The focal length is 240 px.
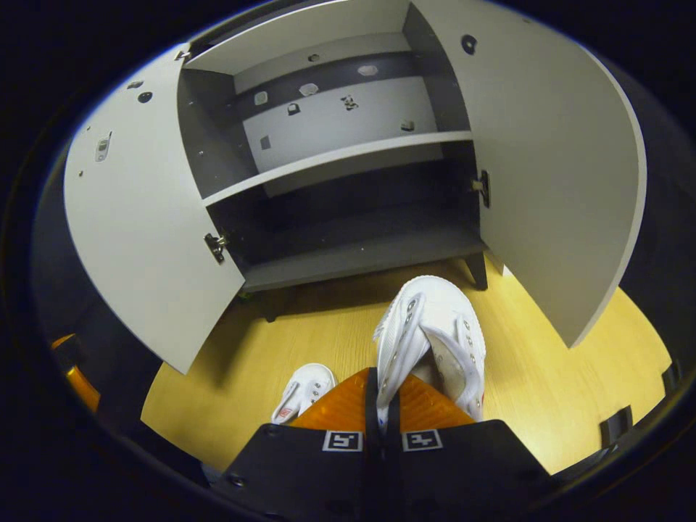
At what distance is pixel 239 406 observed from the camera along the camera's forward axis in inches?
12.09

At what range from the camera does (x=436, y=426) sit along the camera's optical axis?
65mm

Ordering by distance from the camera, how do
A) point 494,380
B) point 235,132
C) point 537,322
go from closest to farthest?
point 494,380
point 537,322
point 235,132

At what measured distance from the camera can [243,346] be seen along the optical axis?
1.490ft

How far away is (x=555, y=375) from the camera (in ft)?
0.638

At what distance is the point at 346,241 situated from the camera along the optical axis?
19.35 inches

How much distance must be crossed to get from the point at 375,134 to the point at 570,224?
1.656 feet

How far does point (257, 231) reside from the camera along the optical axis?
54.9 cm

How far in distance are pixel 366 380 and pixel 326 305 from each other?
1.321 feet

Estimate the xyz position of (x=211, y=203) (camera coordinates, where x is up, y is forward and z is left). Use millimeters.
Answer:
(117, 353, 250)

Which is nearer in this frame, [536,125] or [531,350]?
[536,125]

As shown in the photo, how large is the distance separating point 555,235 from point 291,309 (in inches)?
20.82

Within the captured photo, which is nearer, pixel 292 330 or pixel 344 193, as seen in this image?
pixel 292 330

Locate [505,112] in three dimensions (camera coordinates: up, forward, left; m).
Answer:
(0.178, 0.146, -0.152)

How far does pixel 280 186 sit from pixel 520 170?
0.579 m

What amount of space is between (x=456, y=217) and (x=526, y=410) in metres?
0.447

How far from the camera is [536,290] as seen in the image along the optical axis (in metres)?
0.195

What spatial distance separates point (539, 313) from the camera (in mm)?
309

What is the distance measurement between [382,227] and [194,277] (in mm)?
396

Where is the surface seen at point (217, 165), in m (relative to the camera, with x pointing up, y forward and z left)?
(0.234, 0.407, 0.293)

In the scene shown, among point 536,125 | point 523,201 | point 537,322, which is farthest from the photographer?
point 537,322

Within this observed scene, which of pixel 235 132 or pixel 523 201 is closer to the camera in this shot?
pixel 523 201

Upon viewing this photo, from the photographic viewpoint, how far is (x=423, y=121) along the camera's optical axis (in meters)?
0.452
